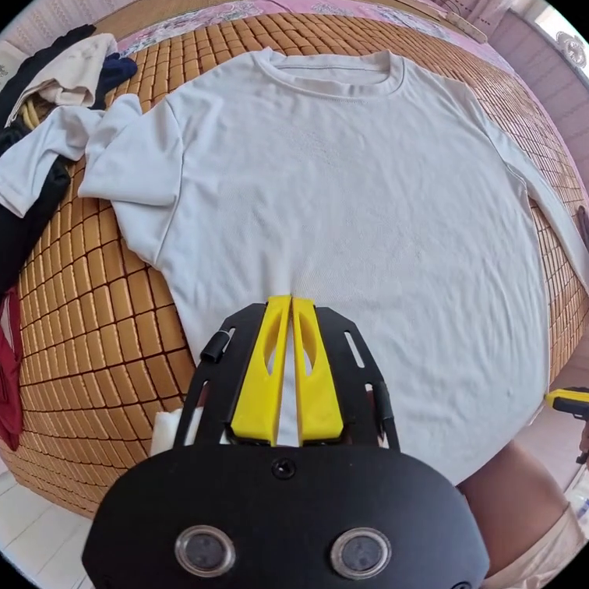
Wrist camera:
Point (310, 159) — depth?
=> Somewhere near 195 millimeters.
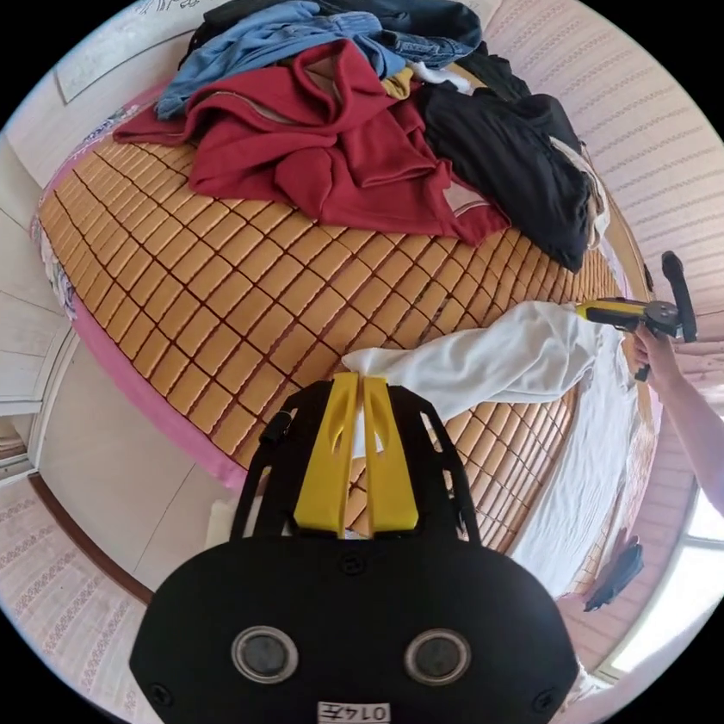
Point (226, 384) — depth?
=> Somewhere near 180 millimeters.
